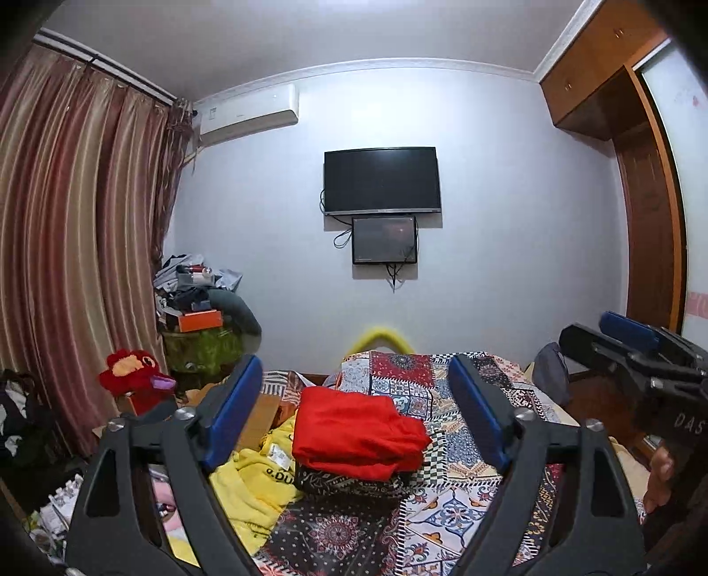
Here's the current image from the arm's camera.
depth at the spot at (331, 200):
1.62 meters
nearer the camera, the spot at (218, 157) or the spot at (201, 327):
the spot at (201, 327)
the spot at (321, 281) depth (from camera):
1.75 meters
